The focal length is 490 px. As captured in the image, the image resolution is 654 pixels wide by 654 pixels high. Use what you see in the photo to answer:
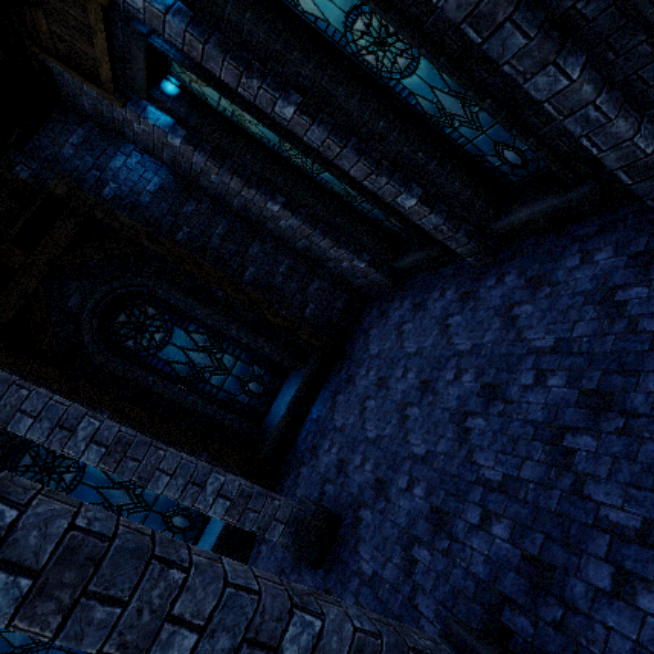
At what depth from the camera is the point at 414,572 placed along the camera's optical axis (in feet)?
16.4

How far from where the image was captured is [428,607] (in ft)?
15.0

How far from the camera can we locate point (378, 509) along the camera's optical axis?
20.5 ft

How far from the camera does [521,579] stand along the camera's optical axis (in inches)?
149

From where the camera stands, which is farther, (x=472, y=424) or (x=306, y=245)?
(x=306, y=245)

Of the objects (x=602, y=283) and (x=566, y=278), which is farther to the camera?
(x=566, y=278)

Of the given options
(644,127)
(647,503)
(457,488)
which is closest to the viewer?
(647,503)

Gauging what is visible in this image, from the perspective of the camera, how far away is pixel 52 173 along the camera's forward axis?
9.54 meters

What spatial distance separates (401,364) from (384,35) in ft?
15.5

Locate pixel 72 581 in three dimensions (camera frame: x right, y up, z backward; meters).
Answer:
(-1.15, -1.17, -2.43)

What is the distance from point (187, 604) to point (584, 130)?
15.0ft

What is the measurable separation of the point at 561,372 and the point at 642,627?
7.44 ft

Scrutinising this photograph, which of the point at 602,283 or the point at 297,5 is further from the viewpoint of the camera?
the point at 297,5

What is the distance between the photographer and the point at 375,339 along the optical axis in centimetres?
959

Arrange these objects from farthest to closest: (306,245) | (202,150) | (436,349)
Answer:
(306,245) > (202,150) > (436,349)

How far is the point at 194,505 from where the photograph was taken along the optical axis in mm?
6414

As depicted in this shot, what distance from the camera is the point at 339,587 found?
20.1 feet

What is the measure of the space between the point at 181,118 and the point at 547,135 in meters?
6.14

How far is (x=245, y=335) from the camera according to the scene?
10.3 metres

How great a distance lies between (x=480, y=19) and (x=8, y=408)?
242 inches

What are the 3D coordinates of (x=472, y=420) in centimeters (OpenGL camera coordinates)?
(169, -108, -544)

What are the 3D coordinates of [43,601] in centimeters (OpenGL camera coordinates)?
(-126, -124, -239)

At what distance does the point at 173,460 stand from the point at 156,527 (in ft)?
15.0
